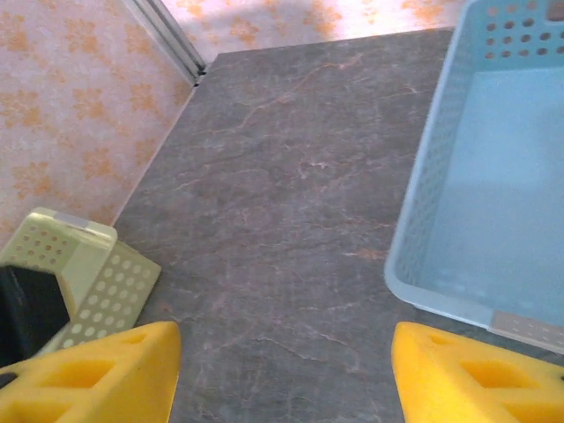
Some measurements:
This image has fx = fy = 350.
Which edge of the photo, left or right, is the pale yellow basket near (107,279) farther from? Answer: right
To turn away from the pale yellow basket near (107,279), should the wrist camera pan left or right? Answer: right
Which thirds line would the small metal strip near (530,330) have to cross the centre of the frame to reach: left or right? Answer: left
